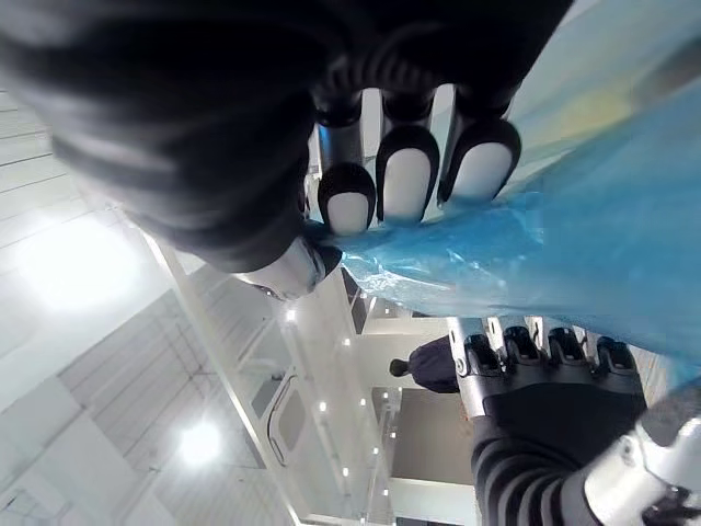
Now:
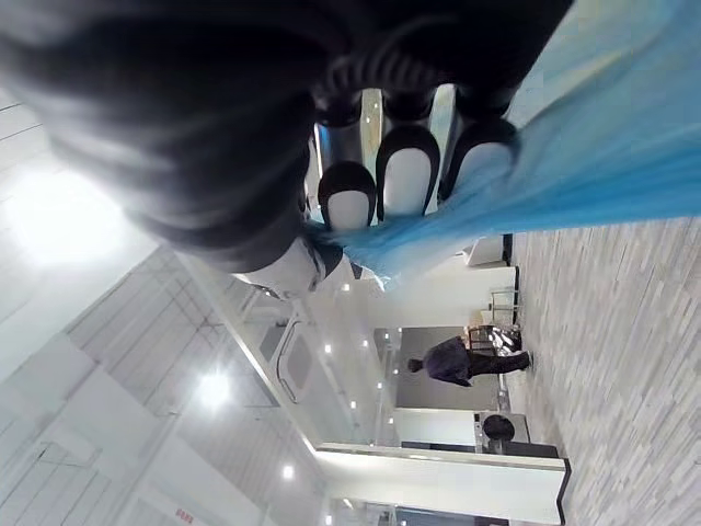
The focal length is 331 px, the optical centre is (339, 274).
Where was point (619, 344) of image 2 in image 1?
hidden
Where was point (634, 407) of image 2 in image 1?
hidden
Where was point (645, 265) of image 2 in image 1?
hidden
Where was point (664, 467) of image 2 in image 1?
out of view
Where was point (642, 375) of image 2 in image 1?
hidden
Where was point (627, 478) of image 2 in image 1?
out of view
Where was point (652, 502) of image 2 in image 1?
out of view
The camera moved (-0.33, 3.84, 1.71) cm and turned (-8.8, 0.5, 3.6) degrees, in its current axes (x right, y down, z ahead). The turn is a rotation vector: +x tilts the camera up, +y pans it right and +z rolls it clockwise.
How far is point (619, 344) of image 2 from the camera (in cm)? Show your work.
Same point in image 1: hidden, so can't triangulate
Depth ≈ 168.8 cm
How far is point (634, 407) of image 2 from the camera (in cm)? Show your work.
Same point in image 1: hidden, so can't triangulate
Depth ≈ 158.3 cm
